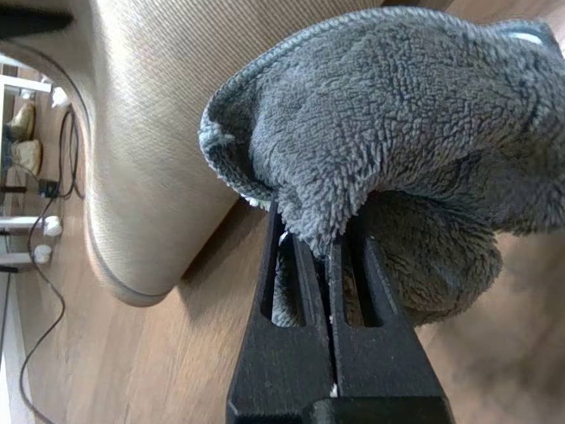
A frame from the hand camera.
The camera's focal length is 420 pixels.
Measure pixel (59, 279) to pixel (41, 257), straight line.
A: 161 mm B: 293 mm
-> A
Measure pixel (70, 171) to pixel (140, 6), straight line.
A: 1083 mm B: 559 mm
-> A
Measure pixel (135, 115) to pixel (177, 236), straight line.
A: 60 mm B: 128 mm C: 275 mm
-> B
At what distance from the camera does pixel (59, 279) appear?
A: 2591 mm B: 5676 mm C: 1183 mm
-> C
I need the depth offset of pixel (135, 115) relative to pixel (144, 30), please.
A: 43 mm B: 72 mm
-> A
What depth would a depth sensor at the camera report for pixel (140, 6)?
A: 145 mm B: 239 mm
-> B
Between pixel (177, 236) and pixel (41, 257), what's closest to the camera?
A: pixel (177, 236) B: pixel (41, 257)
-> A
